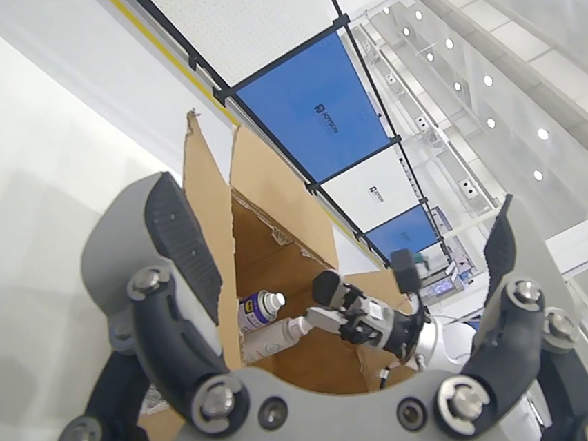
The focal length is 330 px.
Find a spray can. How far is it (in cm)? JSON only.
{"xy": [260, 309], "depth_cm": 43.9}
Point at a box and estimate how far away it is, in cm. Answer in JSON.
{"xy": [266, 230], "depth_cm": 46.7}
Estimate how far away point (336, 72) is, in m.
2.75
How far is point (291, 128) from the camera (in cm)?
304.7
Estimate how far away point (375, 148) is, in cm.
353.3
